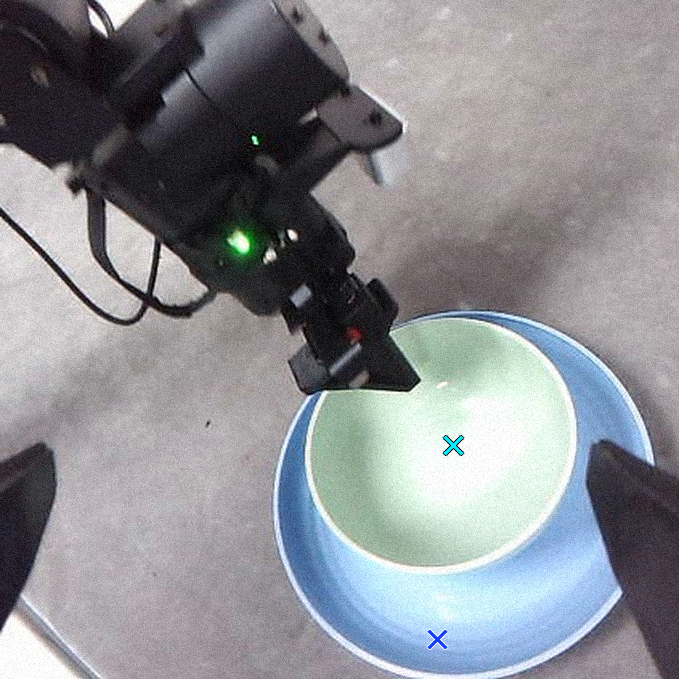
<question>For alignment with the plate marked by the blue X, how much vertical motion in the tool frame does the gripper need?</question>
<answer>8.2 in down</answer>
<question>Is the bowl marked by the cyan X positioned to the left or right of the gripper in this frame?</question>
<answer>right</answer>
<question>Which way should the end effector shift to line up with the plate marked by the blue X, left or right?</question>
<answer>right</answer>
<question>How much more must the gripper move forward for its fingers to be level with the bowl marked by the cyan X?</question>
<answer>9.5 in</answer>
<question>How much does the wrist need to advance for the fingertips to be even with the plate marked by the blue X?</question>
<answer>6.3 in</answer>
